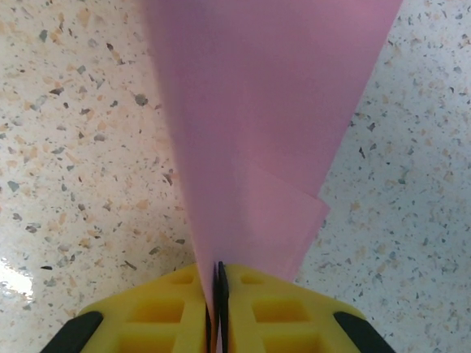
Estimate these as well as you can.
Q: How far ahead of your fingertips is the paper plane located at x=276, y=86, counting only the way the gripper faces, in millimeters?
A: Close to 35 mm.
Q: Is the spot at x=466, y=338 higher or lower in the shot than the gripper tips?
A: In the shot, the spot at x=466, y=338 appears lower than the gripper tips.
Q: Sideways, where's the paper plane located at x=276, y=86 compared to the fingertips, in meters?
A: About 0.019 m to the right.
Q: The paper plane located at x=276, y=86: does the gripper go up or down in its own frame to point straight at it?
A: Shift up.
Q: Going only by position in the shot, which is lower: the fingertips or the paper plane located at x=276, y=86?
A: The fingertips are lower in the shot.
